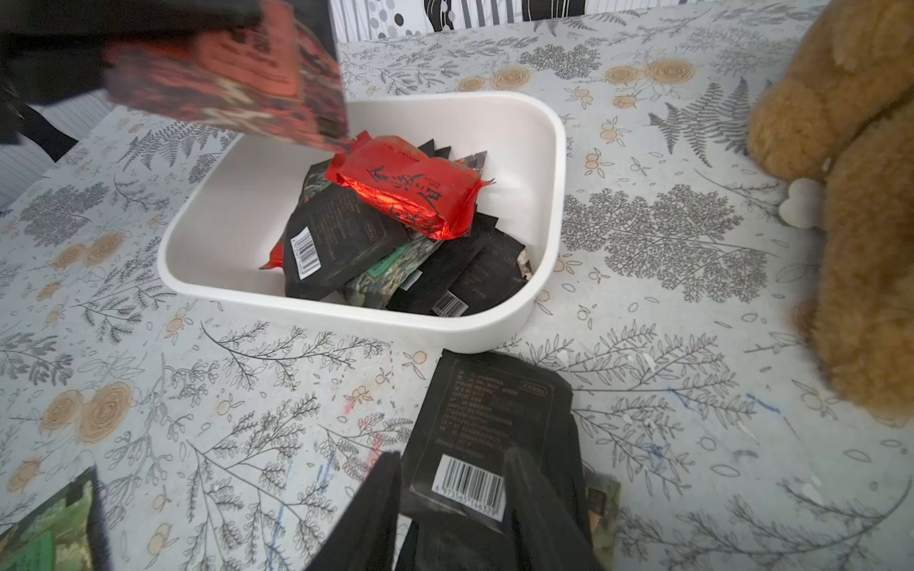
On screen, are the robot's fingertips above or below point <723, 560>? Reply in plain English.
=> In the image, the robot's fingertips are above point <723, 560>.
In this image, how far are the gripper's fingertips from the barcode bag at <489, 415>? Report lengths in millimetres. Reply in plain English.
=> It's 79 millimetres.
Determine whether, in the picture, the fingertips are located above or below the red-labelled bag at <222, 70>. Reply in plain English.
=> The fingertips appear below the red-labelled bag at <222, 70> in the picture.
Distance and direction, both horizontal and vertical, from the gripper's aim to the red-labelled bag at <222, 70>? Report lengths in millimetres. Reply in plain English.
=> You'd go 90 millimetres to the left and 102 millimetres up.
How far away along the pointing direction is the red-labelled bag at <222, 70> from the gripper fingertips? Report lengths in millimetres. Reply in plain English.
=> 81 millimetres.
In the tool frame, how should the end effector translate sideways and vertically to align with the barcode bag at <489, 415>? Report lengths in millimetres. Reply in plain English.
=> The alignment correction needed for the barcode bag at <489, 415> in the tool frame is 18 millimetres to the right and 46 millimetres down.
